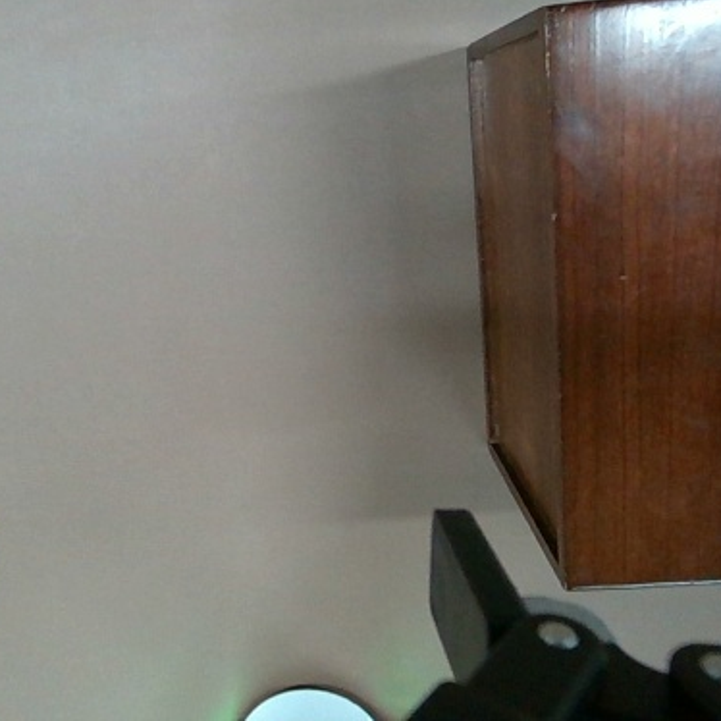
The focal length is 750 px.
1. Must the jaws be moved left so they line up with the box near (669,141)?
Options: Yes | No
No
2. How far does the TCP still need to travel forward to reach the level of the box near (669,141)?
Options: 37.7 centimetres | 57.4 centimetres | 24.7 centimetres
24.7 centimetres
